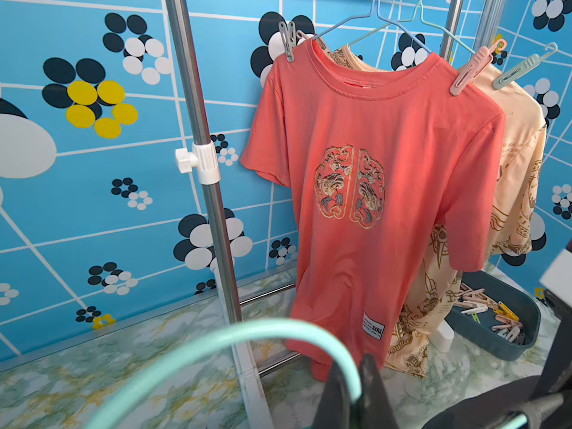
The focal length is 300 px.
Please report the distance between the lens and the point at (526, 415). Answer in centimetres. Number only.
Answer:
13.8
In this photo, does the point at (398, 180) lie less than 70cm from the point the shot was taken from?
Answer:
yes
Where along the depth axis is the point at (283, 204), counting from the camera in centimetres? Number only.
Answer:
76.0
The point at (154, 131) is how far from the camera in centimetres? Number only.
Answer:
58.0
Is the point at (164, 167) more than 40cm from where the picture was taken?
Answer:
yes
